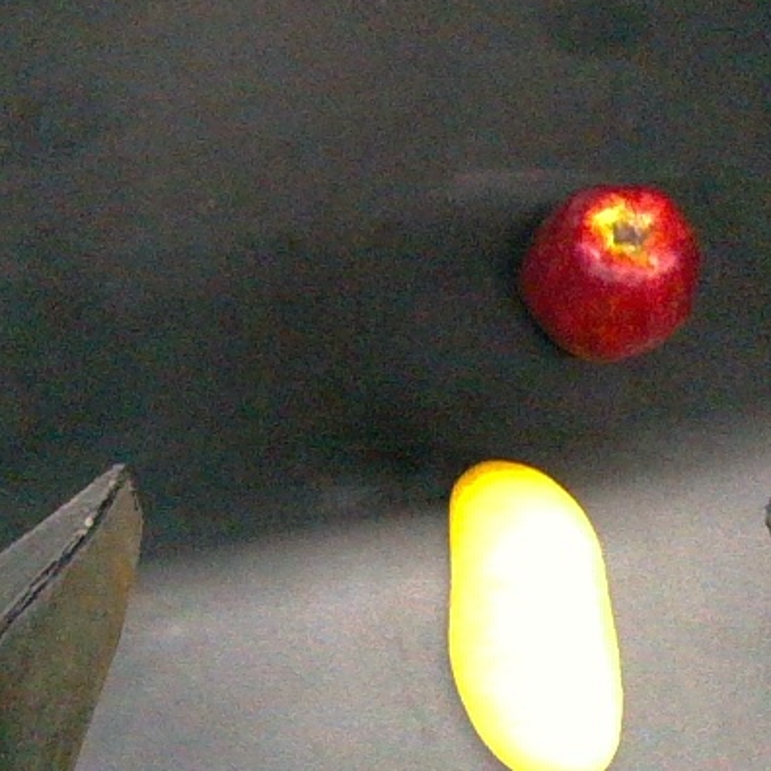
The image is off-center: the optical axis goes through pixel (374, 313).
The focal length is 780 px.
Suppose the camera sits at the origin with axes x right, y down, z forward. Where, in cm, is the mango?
[5.7, 10.8, 27.5]

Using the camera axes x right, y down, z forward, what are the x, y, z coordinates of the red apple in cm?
[9.4, -1.7, 30.5]

